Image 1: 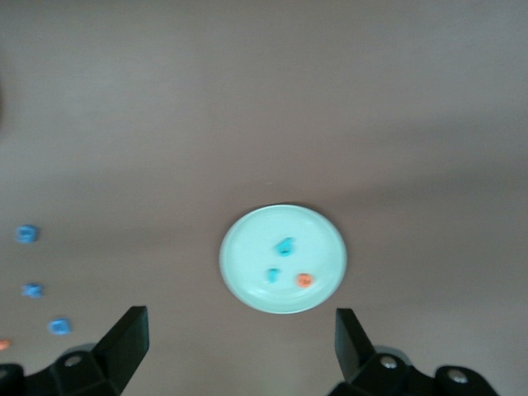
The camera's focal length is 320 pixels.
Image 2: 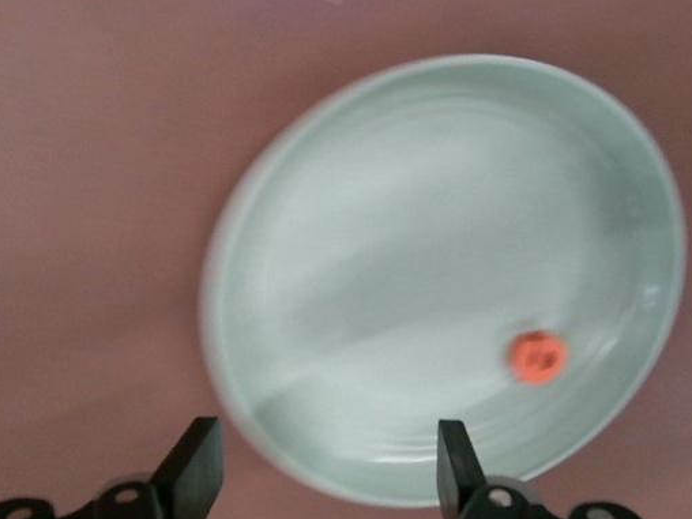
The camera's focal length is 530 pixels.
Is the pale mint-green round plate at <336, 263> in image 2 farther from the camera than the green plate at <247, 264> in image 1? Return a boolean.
False
